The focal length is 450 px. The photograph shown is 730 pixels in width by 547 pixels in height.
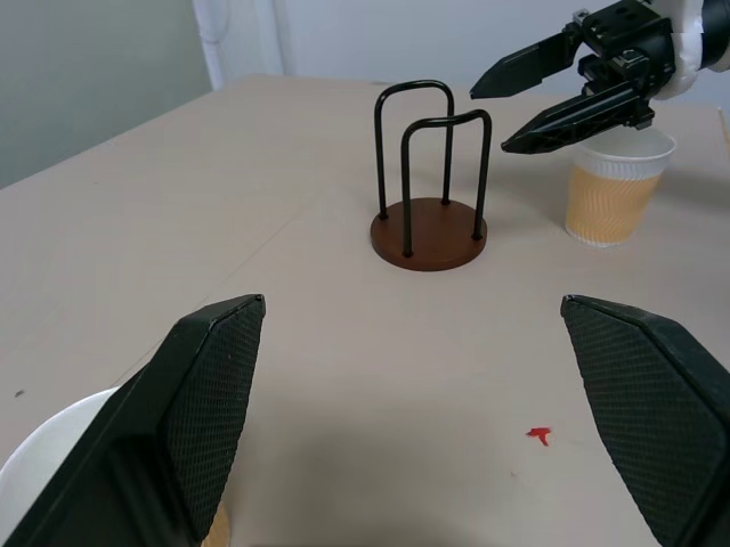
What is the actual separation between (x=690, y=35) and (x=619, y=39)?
3.9 centimetres

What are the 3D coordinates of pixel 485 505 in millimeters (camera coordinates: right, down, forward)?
(59, 116, 224)

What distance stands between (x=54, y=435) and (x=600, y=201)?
0.359 metres

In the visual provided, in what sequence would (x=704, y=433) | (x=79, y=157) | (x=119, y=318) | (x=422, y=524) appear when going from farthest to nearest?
(x=79, y=157) → (x=119, y=318) → (x=422, y=524) → (x=704, y=433)

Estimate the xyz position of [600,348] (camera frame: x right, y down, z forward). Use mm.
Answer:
(46, 15, 89)

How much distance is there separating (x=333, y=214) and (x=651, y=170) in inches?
10.42

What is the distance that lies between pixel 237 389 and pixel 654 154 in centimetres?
35.6

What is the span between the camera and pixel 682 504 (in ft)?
0.214

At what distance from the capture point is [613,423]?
0.275ft

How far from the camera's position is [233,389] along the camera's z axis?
83 millimetres

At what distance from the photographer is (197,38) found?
96.9 centimetres

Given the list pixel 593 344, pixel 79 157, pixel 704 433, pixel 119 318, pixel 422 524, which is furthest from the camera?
pixel 79 157

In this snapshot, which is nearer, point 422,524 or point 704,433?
point 704,433

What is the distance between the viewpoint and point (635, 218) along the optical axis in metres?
0.347

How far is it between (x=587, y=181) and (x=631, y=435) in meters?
0.297

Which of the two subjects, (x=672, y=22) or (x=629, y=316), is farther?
(x=672, y=22)

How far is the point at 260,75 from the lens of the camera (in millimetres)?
870

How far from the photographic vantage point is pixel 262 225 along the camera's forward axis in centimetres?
43.9

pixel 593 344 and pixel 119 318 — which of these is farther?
pixel 119 318

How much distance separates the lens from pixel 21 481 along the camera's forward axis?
6.88 inches

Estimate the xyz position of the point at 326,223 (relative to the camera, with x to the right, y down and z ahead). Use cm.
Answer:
(-3.8, -4.9, 43.0)

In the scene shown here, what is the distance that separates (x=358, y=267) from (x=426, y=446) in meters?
0.166

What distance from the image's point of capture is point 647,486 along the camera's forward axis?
73 millimetres
